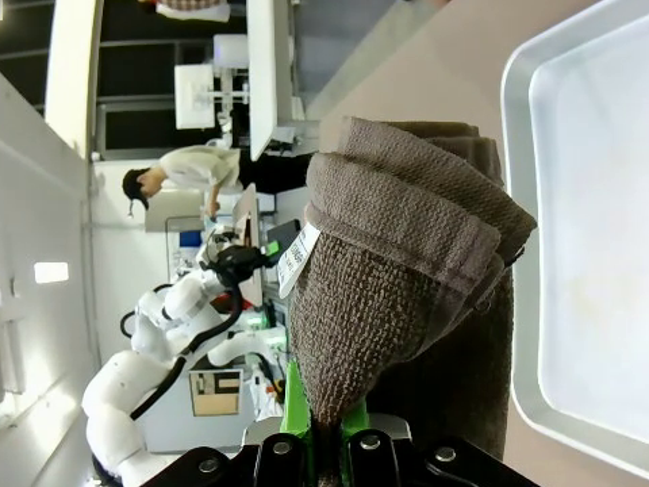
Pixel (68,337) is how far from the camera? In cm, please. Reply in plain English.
Maybe 416.4 cm.
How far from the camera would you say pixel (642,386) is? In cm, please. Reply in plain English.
Depth: 32.0 cm.
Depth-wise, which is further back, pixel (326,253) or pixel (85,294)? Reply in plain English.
That would be pixel (85,294).
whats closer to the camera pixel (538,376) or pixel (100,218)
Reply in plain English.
That would be pixel (538,376).
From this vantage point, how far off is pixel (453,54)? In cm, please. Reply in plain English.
Close to 57.3 cm.
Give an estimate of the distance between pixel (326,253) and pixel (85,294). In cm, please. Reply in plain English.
Around 540.3 cm, point to point.
